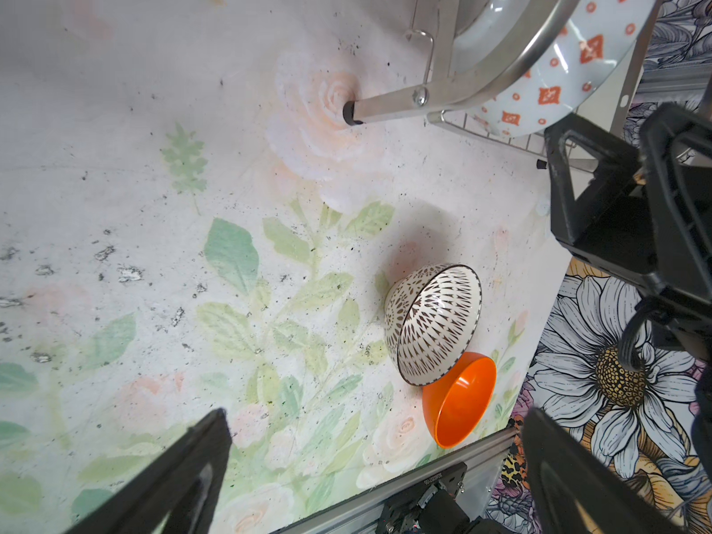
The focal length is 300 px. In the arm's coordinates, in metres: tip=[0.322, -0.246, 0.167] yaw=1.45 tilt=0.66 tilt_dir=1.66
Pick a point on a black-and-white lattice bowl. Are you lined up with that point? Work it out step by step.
Black-and-white lattice bowl: pixel (433, 323)
Going straight down, the gripper lands at: (240, 273)
Gap right in the picture ≈ 0.182 m
Gap up in the picture ≈ -0.094 m
Picture right, in the arm's axes = (cos(yaw), sin(yaw)) = (cos(1.45), sin(1.45)) = (0.121, 0.993)
Picture up, in the arm's axes = (-sin(yaw), cos(yaw)) = (-0.993, 0.121)
Move = gap right × picture right + gap up × picture up = 0.182 × (0.121, 0.993) + (-0.094) × (-0.993, 0.121) = (0.115, 0.169) m
Target = tip + move = (0.322, -0.246) + (0.115, 0.169) = (0.437, -0.077) m
Length of the move = √(0.115² + 0.169²) = 0.204 m
Lined up (within 0.02 m)? 0.204 ≥ 0.02, so no
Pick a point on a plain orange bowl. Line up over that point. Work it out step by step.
Plain orange bowl: pixel (460, 401)
Going straight down, the gripper lands at: (240, 273)
Gap right in the picture ≈ 0.232 m
Gap up in the picture ≈ -0.215 m
Picture right, in the arm's axes = (cos(yaw), sin(yaw)) = (cos(1.45), sin(1.45)) = (0.121, 0.993)
Picture up, in the arm's axes = (-sin(yaw), cos(yaw)) = (-0.993, 0.121)
Move = gap right × picture right + gap up × picture up = 0.232 × (0.121, 0.993) + (-0.215) × (-0.993, 0.121) = (0.242, 0.204) m
Target = tip + move = (0.322, -0.246) + (0.242, 0.204) = (0.564, -0.042) m
Length of the move = √(0.242² + 0.204²) = 0.317 m
Lined up already (within 0.02 m)? 0.317 ≥ 0.02, so no
